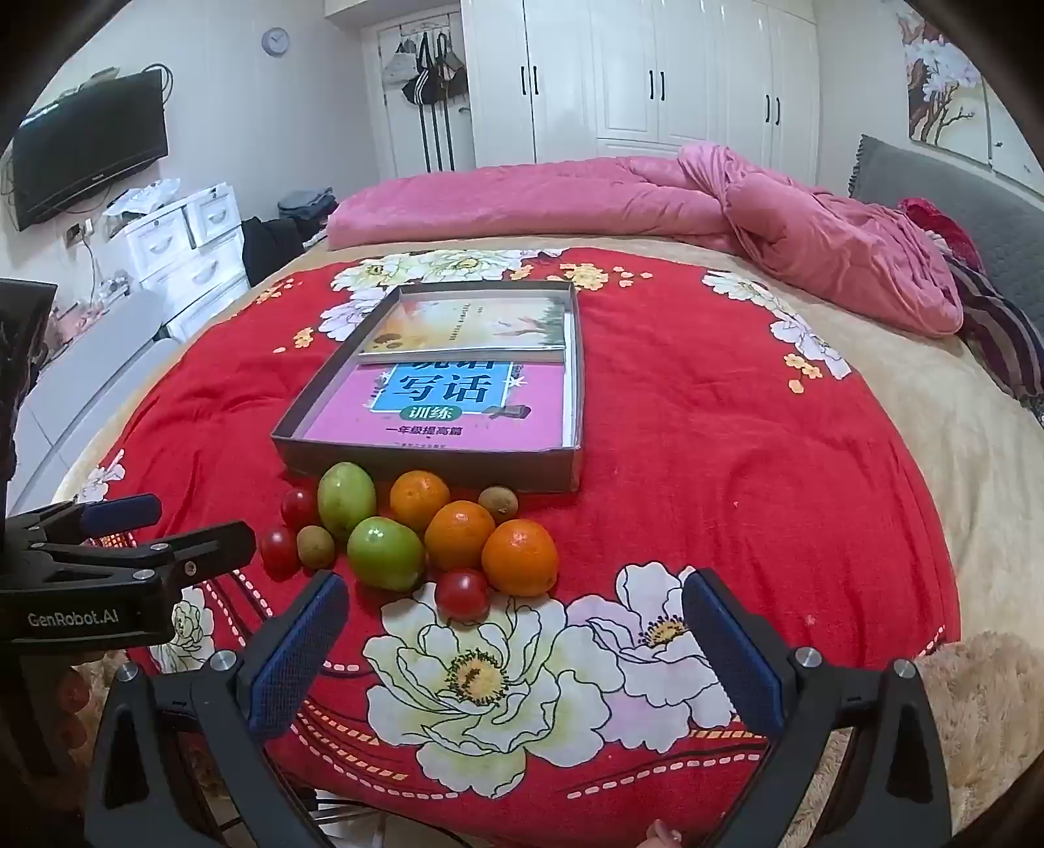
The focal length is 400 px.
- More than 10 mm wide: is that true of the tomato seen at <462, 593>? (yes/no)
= yes
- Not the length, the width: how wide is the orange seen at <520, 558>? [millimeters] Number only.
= 39
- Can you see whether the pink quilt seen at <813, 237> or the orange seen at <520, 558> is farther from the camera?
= pink quilt
